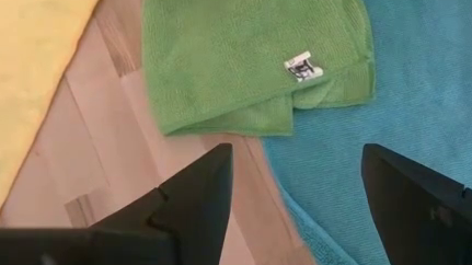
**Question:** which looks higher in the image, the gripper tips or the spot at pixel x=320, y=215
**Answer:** the gripper tips

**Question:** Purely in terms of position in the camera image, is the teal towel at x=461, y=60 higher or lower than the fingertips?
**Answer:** higher

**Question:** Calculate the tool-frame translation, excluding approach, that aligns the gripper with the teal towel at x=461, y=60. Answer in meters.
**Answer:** right by 0.153 meters; down by 0.020 meters

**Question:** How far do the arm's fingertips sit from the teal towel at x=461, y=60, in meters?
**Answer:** 0.244 meters

